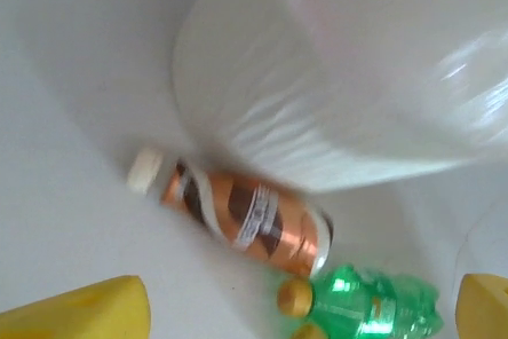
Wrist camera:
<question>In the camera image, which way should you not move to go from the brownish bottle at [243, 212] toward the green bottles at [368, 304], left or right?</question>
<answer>Left.</answer>
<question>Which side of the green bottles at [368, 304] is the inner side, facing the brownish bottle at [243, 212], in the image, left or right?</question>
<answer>Left.</answer>
